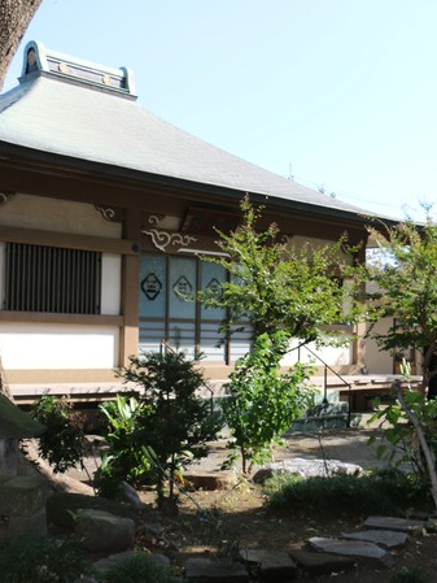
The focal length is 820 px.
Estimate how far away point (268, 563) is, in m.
5.449
